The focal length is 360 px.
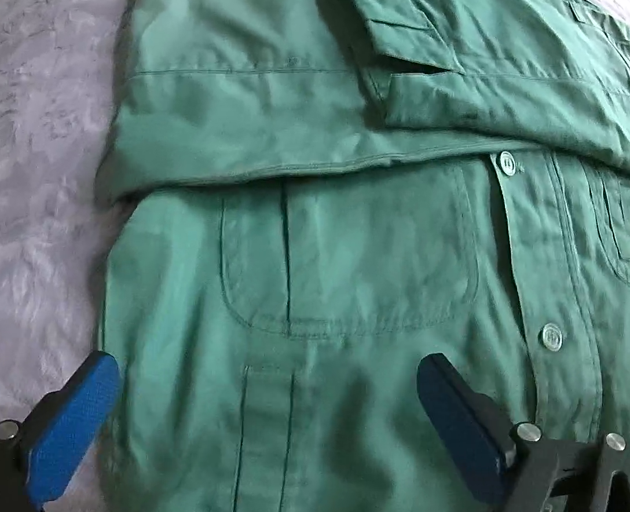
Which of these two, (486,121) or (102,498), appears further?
(486,121)

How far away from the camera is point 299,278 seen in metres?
0.171

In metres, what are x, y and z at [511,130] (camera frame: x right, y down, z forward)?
(0.135, -0.082, 0.205)

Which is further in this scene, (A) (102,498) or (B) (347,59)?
(B) (347,59)

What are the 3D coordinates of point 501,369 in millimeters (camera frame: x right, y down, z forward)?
(101, 60, 167)

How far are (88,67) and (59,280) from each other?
0.163m

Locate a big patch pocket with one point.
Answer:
[350, 262]

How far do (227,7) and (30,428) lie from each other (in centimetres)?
28.1

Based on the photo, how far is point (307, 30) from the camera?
0.218 m

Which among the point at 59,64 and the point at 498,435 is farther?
the point at 59,64

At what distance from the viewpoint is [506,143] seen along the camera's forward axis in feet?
0.662

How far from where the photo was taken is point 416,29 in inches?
8.62

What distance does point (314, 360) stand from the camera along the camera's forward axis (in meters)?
0.161

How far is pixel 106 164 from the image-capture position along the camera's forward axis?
0.627 feet

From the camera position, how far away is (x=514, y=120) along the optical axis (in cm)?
20.7

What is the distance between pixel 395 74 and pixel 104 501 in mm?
320

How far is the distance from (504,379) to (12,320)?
290 millimetres

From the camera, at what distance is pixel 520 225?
187mm

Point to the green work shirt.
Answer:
(378, 273)
